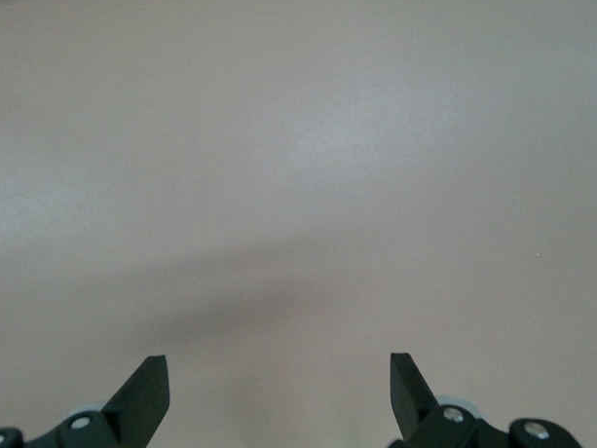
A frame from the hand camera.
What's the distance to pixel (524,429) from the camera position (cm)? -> 9.5
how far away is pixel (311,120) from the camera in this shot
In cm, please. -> 61.6
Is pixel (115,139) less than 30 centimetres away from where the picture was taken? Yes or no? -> No.
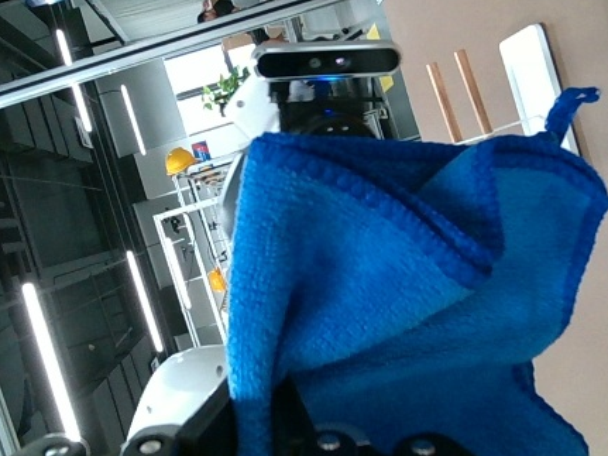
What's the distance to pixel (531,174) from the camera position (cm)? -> 14.2
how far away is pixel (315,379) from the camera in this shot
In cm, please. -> 14.7
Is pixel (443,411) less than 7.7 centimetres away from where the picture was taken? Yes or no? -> No.
